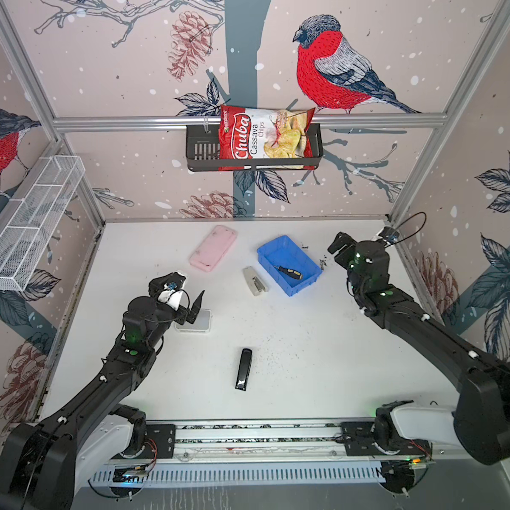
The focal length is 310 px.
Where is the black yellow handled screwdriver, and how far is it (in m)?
(295, 274), 1.036 m
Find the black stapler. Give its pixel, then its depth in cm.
(242, 381), 80.8 cm
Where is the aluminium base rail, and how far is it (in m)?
(320, 440), 0.757 m
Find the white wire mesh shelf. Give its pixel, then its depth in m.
(14, 256), 0.725 m
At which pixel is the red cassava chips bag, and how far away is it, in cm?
(246, 132), 89.1 cm
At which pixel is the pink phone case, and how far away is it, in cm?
(206, 256), 109.9 cm
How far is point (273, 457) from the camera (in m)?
0.729
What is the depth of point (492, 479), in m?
0.715
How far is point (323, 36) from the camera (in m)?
0.805
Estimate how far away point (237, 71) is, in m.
0.870
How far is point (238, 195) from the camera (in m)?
1.197
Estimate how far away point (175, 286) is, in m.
0.687
